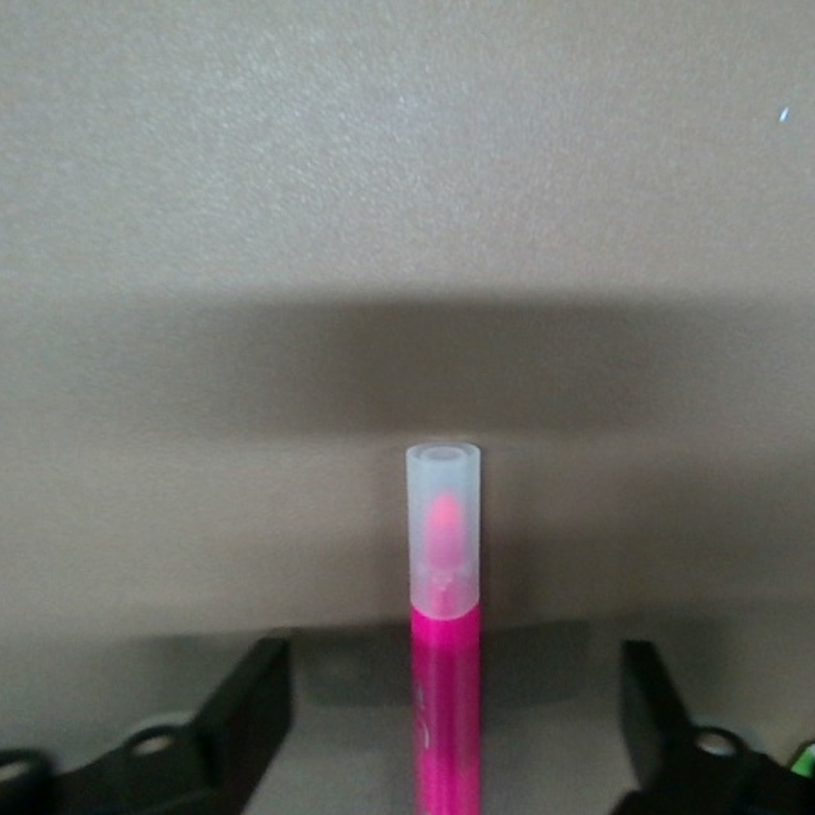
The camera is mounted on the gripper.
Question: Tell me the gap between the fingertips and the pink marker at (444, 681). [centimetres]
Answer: 1.6 centimetres

